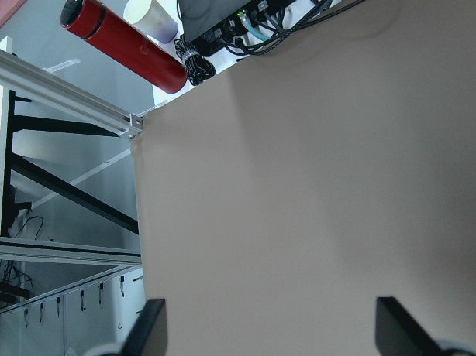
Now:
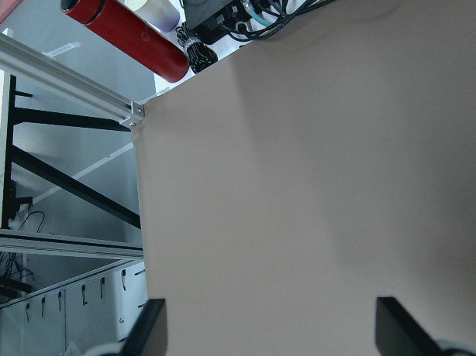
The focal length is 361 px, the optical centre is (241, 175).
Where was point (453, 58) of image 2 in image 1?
[444, 76]
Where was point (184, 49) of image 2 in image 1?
[182, 61]
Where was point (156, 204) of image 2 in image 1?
[155, 216]
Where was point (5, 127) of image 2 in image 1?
[5, 136]
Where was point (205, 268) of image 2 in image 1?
[203, 280]
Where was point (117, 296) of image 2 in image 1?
[116, 302]
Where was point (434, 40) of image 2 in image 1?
[426, 58]
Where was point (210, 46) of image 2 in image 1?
[208, 58]
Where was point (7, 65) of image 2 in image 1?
[6, 81]
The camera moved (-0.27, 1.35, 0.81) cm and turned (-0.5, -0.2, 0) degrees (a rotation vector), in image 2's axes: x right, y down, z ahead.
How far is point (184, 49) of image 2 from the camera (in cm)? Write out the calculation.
Match in image 1: (182, 61)
Lens distortion: small
With the camera's turn undone = (182, 61) rotated by (0.5, 0.2, 0) degrees = (183, 58)
Disparity in y = 58 − 49 = 9 px, too small to triangulate
Depth by eye ≈ 67.3 cm
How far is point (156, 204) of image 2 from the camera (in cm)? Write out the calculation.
Match in image 1: (155, 216)
Lens distortion: small
With the camera's turn undone = (155, 216) rotated by (0.5, 0.2, 0) degrees = (156, 213)
Disparity in y = 213 − 204 = 9 px, too small to triangulate
Depth by eye ≈ 53.7 cm
